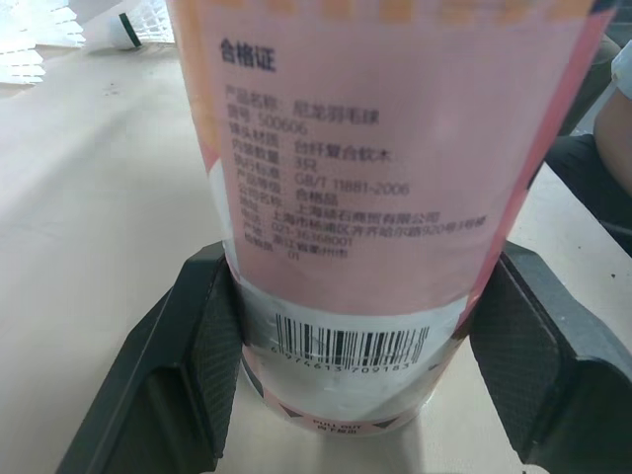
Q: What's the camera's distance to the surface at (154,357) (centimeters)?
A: Estimated at 5.8 centimeters.
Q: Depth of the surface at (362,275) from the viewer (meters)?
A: Maybe 0.057 meters.
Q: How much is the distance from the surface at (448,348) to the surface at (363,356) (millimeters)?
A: Looks like 20 millimeters.
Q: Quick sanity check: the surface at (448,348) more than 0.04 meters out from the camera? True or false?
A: true
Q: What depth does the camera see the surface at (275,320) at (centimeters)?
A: Around 6.7 centimeters.
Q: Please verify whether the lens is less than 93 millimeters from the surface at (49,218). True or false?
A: false
